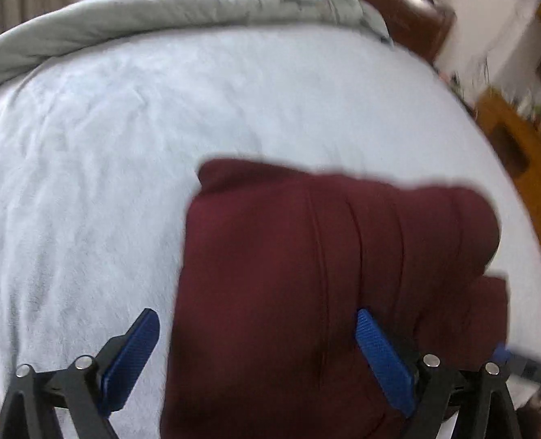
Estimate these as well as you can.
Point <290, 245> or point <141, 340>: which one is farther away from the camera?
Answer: Point <290, 245> is the more distant one.
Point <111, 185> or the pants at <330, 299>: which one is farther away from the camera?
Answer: Point <111, 185> is the more distant one.
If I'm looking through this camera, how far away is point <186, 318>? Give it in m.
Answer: Roughly 0.113 metres from the viewpoint.
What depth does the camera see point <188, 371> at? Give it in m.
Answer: The depth is 0.099 metres.
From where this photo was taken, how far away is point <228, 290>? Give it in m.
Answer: About 0.113 metres.
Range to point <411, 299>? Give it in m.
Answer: It's 0.116 metres away.
